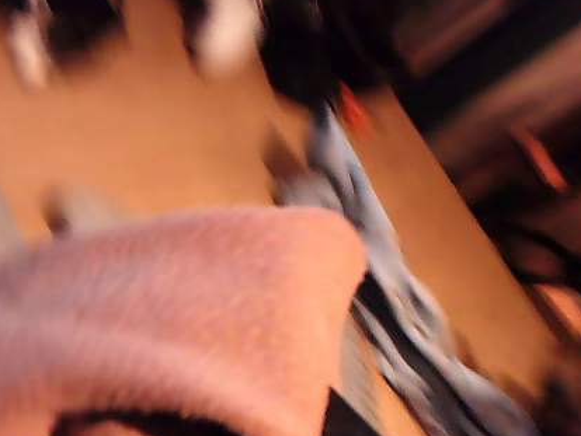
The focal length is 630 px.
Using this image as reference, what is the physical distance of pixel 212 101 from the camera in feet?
1.20

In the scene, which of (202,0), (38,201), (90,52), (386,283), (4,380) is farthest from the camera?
(386,283)

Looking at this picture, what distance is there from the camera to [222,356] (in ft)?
0.31

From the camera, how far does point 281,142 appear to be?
415 millimetres

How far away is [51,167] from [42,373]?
182 mm

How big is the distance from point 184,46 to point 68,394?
0.30 meters

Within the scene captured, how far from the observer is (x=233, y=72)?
395 millimetres

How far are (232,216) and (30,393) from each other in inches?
1.74

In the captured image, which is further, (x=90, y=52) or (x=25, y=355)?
(x=90, y=52)

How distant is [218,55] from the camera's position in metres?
0.39

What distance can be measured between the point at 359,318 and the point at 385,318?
0.03 m

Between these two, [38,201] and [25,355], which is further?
[38,201]

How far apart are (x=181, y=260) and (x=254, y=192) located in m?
0.26

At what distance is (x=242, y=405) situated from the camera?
8.6 cm

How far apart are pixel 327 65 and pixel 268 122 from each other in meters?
0.12

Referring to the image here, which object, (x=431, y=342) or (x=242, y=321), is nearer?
(x=242, y=321)

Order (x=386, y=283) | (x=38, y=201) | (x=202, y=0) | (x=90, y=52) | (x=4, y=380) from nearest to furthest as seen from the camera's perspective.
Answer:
(x=4, y=380) < (x=38, y=201) < (x=90, y=52) < (x=202, y=0) < (x=386, y=283)

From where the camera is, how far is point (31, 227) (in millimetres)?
240

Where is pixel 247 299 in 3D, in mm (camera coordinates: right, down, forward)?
(-7, 13, 101)

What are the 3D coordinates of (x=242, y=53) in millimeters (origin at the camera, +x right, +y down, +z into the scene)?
(-31, -103, 408)

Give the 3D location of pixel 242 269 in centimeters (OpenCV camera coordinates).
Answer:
(-0.8, 0.9, 10.6)

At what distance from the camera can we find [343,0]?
0.57 m

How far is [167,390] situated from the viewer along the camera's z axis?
86 millimetres
